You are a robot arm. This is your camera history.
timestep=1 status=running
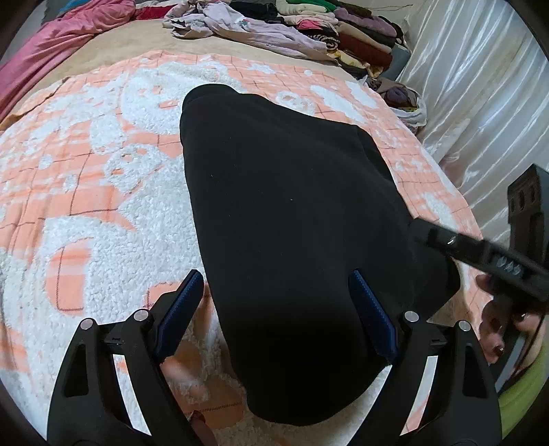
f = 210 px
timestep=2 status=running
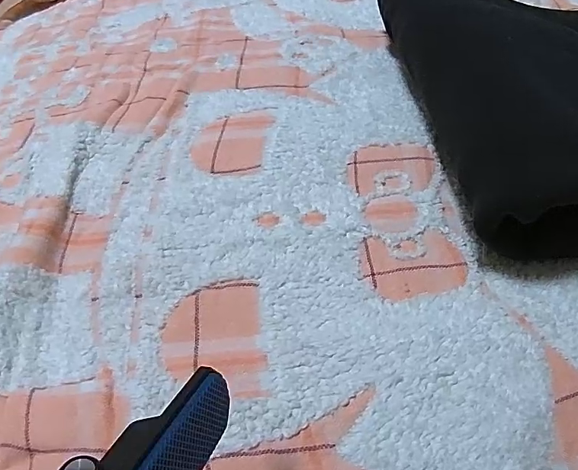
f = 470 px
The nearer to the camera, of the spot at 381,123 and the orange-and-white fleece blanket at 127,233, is the orange-and-white fleece blanket at 127,233.
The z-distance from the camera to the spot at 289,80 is 308 mm.
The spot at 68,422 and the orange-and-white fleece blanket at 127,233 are 99 mm apart.
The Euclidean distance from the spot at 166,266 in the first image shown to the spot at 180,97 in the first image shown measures 223 mm.
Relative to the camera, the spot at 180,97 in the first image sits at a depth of 228 mm.
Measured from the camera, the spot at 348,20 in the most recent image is 369 mm away.
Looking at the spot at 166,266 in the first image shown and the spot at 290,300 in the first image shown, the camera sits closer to the spot at 290,300 in the first image shown.
